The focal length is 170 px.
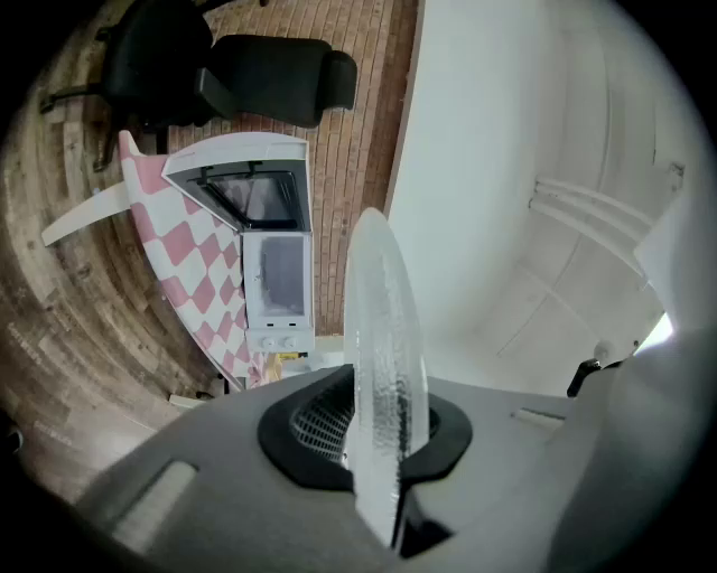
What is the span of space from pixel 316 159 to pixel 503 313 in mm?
2467

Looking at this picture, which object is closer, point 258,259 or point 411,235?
point 258,259

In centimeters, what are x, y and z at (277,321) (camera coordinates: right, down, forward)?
(-29.6, 13.9, 57.6)

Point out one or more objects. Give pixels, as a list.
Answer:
- plate (381,359)

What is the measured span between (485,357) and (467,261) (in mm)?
1419

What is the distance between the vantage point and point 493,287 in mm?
1620

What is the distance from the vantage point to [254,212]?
1.293 ft

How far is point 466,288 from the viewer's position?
152.1 centimetres

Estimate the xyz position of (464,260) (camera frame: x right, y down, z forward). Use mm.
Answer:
(909, -204, 1303)

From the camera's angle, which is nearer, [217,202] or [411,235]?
[217,202]

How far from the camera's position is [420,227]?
1057 mm

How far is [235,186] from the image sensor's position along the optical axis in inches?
10.16

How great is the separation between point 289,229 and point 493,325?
97.93 inches

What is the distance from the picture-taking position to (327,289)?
1.369 meters

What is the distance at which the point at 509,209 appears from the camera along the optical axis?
3.546 feet

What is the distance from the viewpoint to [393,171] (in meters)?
0.860

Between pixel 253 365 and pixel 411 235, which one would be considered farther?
pixel 411 235

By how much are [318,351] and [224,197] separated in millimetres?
1550
